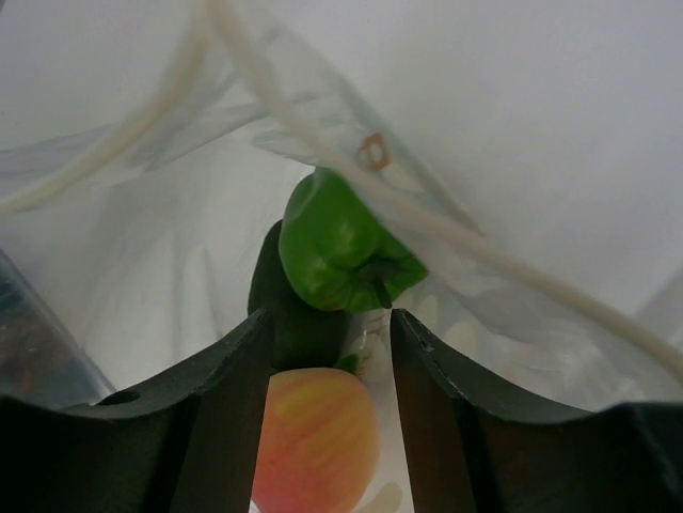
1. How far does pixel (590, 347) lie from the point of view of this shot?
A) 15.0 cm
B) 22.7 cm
B
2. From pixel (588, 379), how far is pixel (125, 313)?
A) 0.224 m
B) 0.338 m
B
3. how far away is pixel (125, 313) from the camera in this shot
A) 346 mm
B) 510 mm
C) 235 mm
A
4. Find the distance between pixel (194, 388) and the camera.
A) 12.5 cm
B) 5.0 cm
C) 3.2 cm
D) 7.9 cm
D
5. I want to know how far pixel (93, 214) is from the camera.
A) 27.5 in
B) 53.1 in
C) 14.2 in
C
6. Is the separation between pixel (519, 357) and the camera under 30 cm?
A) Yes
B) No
A
